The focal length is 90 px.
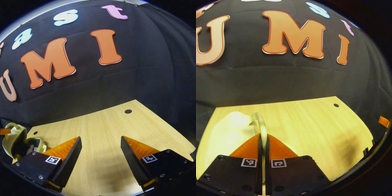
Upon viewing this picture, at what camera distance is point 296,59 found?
0.44 metres

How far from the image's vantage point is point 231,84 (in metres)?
0.37

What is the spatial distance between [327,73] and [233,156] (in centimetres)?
63.4

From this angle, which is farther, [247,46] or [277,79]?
[277,79]

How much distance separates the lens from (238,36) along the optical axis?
238 millimetres

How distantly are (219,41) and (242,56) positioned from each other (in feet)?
0.50

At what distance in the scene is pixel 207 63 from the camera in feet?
0.76

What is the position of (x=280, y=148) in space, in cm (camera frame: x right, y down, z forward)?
(-1.1, 6.9, 8.9)

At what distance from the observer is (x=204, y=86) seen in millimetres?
292

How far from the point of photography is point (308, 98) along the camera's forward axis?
66.4 cm

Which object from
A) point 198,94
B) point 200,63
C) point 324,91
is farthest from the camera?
point 324,91

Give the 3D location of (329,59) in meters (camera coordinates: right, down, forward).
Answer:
(0.251, -0.265, 0.483)

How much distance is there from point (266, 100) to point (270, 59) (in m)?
0.28

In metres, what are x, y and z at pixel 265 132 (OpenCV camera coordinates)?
(-0.040, 0.059, 0.115)

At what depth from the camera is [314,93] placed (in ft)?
2.12

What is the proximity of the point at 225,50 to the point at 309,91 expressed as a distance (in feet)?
1.89

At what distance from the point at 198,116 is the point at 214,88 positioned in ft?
1.25

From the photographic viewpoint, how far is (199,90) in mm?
286

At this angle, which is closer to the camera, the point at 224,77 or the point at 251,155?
the point at 251,155

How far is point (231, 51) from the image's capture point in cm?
27.1

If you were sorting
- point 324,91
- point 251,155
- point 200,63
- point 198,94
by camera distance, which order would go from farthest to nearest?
1. point 324,91
2. point 198,94
3. point 200,63
4. point 251,155

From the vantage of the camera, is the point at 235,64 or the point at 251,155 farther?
the point at 235,64

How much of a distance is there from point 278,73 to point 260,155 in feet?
1.47
